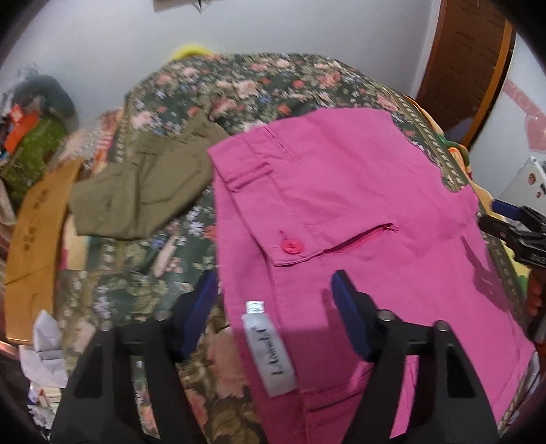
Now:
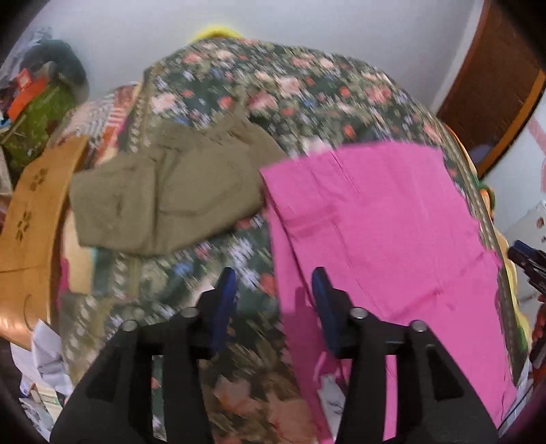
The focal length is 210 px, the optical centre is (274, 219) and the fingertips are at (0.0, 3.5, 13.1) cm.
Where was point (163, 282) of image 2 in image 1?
[142, 256]
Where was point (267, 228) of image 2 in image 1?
[213, 191]
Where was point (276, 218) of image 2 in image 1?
[219, 181]
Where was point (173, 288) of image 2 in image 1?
[149, 259]
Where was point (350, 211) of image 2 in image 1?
[283, 165]
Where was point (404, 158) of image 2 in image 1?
[338, 120]
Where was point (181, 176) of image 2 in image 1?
[156, 174]
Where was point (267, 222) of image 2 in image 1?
[213, 187]
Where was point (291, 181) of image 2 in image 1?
[230, 152]
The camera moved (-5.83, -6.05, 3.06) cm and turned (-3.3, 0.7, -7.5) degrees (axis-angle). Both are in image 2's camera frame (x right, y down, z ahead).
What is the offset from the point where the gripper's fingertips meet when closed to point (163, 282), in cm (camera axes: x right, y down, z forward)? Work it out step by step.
Same point in image 1: (142, 256)
Lens distortion: too large to triangulate
Estimated depth ~ 21.6 cm
Right of the camera ~ -13.1 cm
Down from the camera ~ 7.4 cm
From the fingertips = (right, down, depth) - fingertips = (-13.1, 7.4, 21.6) - (0.0, 3.5, 13.1) = (-13.1, 3.9, 8.5) cm
Between the fingers? no
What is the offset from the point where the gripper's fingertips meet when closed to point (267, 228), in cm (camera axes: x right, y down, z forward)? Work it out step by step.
Same point in image 1: (213, 191)
Lens distortion: small
Corrected for the turn = (213, 191) rotated by (3.3, -0.7, 7.5) degrees = (215, 170)
Shift in y = 170 - 228 = -58 px
Pixels from centre = 170 - 219 = -49 px
Depth = (focal length * move down - pixels from centre * move ahead) / shift = (210 * (-6.05) - (-49) * 3.06) / (-58) = (-1270.5 - (-149.94)) / (-58) = -1120.56 / (-58) = 19.3 cm
Right of the camera = (x - centre x) * depth / focal length = (267 - 274) * 19.3 / 210 = -0.6 cm
Down from the camera = (y - centre y) * depth / focal length = (228 - 219) * 19.3 / 210 = 0.8 cm
From the fingertips = (right, down, depth) - fingertips = (-0.6, 0.8, 19.3) - (0.0, 3.5, 13.1) = (-0.6, -2.7, 6.2) cm
Between the fingers? no
